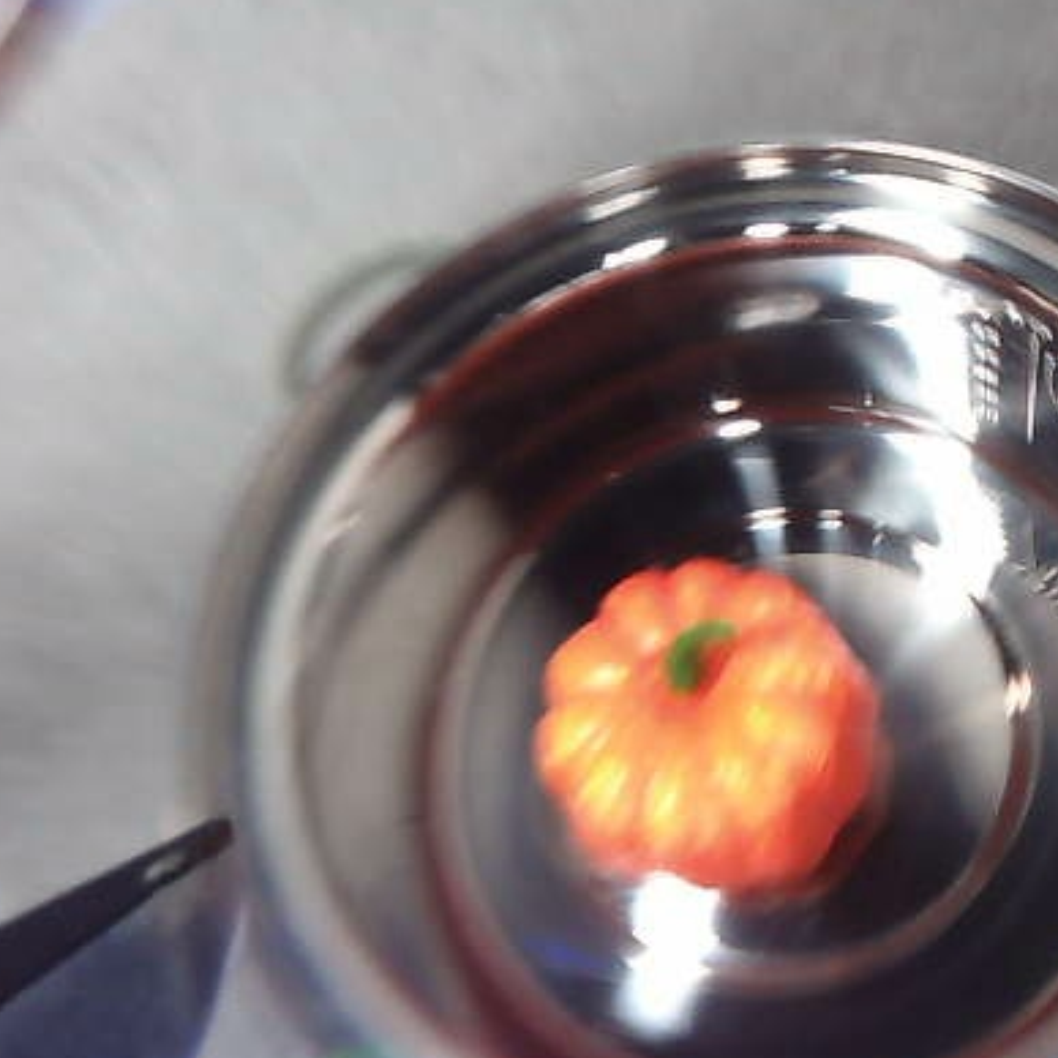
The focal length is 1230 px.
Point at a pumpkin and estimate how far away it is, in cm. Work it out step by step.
Location: (704, 740)
Edge pixels: (545, 701), (877, 747)
Size in pixels = sqrt((877 - 545)^2 + (747 - 701)^2) = 335 px
Physical size ≈ 7.7 cm
Distance from the camera = focal length * physical size / size in pixels = 1230 * 7.7 / 335 = 28.3 cm
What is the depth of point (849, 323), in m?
0.30
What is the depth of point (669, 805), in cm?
26.6
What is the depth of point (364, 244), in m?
0.49
